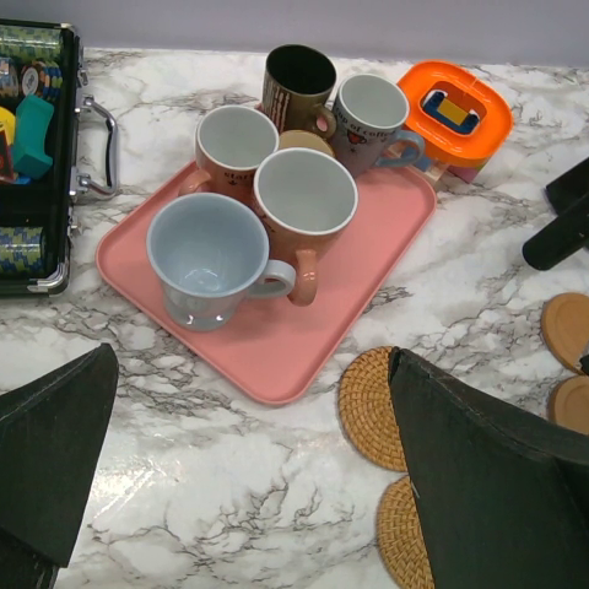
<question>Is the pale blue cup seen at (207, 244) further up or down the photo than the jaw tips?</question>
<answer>Up.</answer>
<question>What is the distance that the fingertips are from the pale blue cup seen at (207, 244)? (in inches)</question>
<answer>~9.8 inches.</answer>
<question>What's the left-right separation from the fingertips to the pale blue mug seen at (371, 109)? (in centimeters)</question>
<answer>10.2 centimeters to the right.</answer>
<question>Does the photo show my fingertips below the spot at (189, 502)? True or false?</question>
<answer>False.</answer>
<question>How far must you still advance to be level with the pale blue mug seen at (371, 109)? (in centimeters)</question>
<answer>~35.6 centimeters.</answer>
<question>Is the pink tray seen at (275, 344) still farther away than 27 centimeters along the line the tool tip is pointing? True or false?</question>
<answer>False.</answer>
